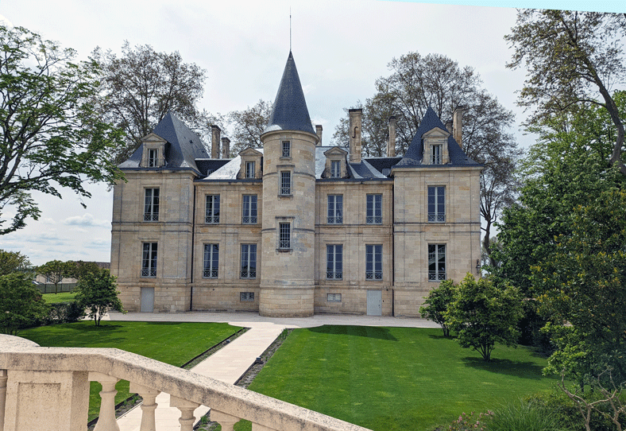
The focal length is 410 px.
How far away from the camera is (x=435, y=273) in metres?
21.2

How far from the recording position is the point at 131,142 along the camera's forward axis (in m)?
27.0

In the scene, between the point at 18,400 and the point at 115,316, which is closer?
the point at 18,400

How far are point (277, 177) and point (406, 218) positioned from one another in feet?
23.1

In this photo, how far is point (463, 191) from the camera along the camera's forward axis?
21.4 m

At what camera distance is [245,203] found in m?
23.3

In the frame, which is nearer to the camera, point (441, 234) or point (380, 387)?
point (380, 387)

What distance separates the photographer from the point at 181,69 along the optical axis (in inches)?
1075

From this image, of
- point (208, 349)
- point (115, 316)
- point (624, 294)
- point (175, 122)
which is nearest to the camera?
point (624, 294)

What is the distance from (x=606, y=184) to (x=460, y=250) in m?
9.73

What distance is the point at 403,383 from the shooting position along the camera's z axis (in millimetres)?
9188

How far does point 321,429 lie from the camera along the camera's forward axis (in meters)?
2.99

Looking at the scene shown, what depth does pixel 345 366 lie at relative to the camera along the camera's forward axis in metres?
10.7

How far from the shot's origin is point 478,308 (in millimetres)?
11609

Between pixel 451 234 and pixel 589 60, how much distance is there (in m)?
9.84

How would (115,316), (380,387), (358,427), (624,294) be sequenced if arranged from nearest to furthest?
1. (358,427)
2. (624,294)
3. (380,387)
4. (115,316)

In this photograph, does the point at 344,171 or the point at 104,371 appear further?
the point at 344,171

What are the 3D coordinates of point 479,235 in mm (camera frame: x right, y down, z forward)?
(8539, 1039, 21047)

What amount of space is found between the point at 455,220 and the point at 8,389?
20593mm

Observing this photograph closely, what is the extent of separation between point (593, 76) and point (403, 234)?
10601mm

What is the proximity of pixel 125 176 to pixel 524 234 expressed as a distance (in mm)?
20028

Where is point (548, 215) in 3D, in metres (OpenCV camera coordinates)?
(7.66, -0.01, 13.34)

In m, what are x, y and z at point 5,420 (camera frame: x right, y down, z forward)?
(-2.37, 1.58, 3.16)
